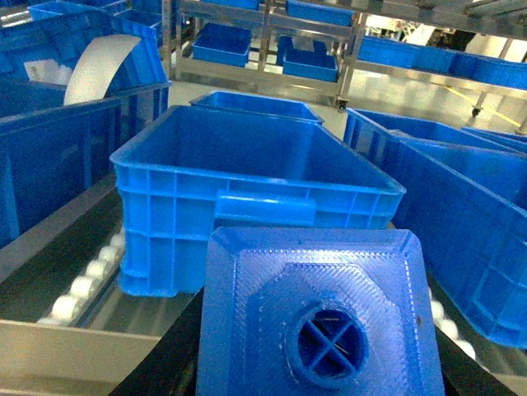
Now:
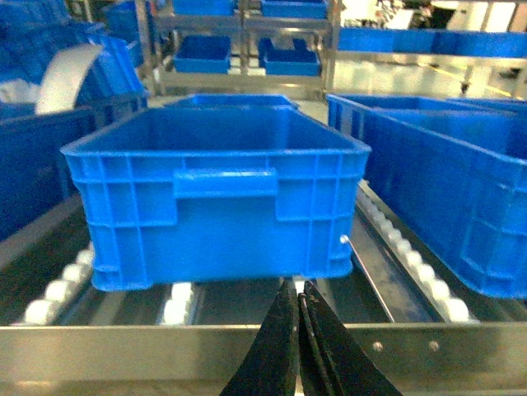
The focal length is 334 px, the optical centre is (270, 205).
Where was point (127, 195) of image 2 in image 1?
[167, 207]
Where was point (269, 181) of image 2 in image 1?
[308, 212]
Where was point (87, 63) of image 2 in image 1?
[122, 55]
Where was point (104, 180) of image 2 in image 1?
[149, 192]
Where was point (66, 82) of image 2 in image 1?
[100, 72]
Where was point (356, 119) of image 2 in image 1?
[376, 140]
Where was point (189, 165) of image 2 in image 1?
[232, 187]
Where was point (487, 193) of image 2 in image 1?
[508, 246]
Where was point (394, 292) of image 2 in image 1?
hidden
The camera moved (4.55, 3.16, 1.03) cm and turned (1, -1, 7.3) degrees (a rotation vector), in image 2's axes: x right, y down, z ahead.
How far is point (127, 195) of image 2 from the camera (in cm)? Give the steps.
Match in image 1: (167, 207)
Lens distortion: small
Without the rotation = (167, 207) rotated by (-1, 1, -7.3) degrees = (175, 225)
Shift in x = 175 - 127 = 48 px
Pixels from centre = 175 - 270 = -95 px
Depth = (focal length · move right - pixels from centre · move ahead) / shift = (334 · 4.55 - (-95) · 1.03) / 48 = (1519.7 - (-97.85)) / 48 = 1617.55 / 48 = 33.7 cm
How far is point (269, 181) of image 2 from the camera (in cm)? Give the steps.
Match in image 1: (308, 212)
Lens distortion: small
Without the rotation = (308, 212) rotated by (-1, 1, -7.3) degrees = (315, 213)
Shift in x = 315 - 269 = 46 px
Pixels from centre = 315 - 270 = 45 px
Depth = (focal length · move right - pixels from centre · move ahead) / shift = (334 · 4.55 - 45 · 1.03) / 46 = (1519.7 - 46.35) / 46 = 1473.35 / 46 = 32.0 cm
